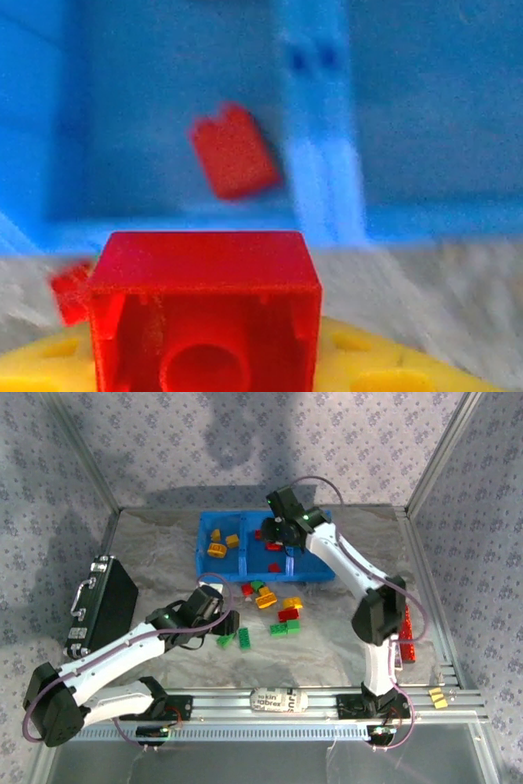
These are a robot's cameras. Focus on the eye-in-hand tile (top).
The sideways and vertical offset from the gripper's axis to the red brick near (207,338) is 0.000 meters to the right and 0.024 meters up.
